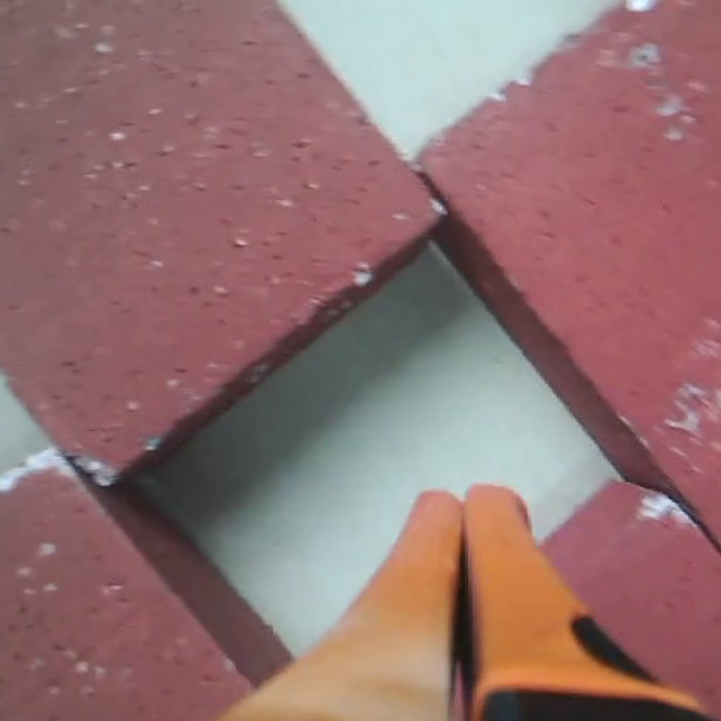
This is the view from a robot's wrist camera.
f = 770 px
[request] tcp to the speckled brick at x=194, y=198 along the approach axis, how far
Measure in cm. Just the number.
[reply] 11.2
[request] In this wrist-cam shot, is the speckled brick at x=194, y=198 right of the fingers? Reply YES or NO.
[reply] NO
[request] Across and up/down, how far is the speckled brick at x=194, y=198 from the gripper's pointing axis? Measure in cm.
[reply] 7.4 left and 3.4 up
